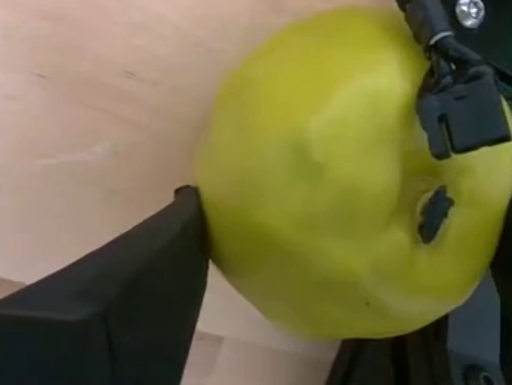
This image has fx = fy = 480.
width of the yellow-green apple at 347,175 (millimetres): 61
